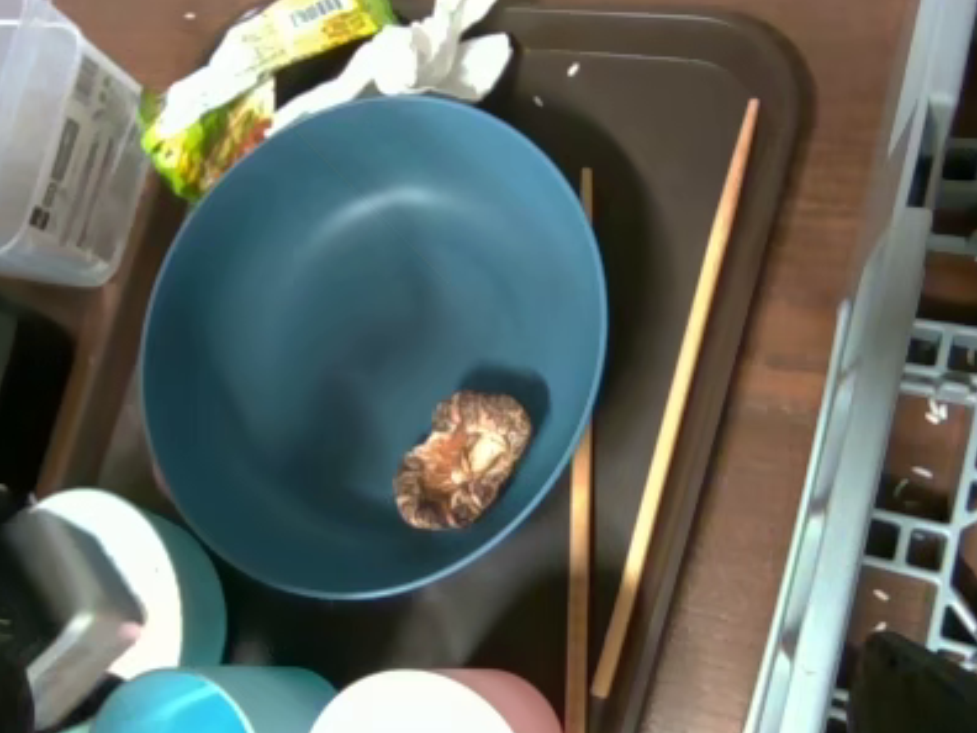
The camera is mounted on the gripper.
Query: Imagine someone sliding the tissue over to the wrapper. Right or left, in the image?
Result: left
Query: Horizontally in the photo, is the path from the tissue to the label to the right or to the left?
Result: left
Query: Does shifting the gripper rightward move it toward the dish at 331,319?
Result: No.
